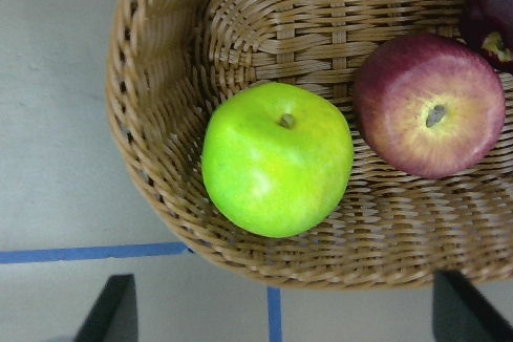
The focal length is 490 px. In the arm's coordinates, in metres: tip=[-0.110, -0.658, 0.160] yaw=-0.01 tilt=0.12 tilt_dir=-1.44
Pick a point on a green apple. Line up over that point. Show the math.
Green apple: at (277, 155)
Going straight down, the gripper lands at: (266, 181)
Error right in the image ≈ 0.007 m
Error up in the image ≈ 0.013 m
Image right, in the arm's axes = (cos(yaw), sin(yaw)) = (cos(-0.01), sin(-0.01)) = (1.000, -0.010)
Image up, in the arm's axes = (-sin(yaw), cos(yaw)) = (0.010, 1.000)
Move = error right * image right + error up * image up = 0.007 * (1.000, -0.010) + 0.013 * (0.010, 1.000) = (0.007, 0.013) m
New position = tip + move = (-0.110, -0.658) + (0.007, 0.013) = (-0.103, -0.645) m
Length of the move = sqrt(0.007^2 + 0.013^2) = 0.015 m
Lined up already (within 0.02 m)? 0.015 < 0.02, so yes
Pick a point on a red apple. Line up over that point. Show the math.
Red apple: at (428, 98)
Going straight down, the gripper lands at: (266, 181)
Error right in the image ≈ 0.080 m
Error up in the image ≈ 0.041 m
Image right, in the arm's axes = (cos(yaw), sin(yaw)) = (cos(-0.01), sin(-0.01)) = (1.000, -0.010)
Image up, in the arm's axes = (-sin(yaw), cos(yaw)) = (0.010, 1.000)
Move = error right * image right + error up * image up = 0.080 * (1.000, -0.010) + 0.041 * (0.010, 1.000) = (0.080, 0.040) m
New position = tip + move = (-0.110, -0.658) + (0.080, 0.040) = (-0.030, -0.618) m
Length of the move = sqrt(0.080^2 + 0.040^2) = 0.089 m
Lined up already (within 0.02 m)? 0.089 >= 0.02, so no
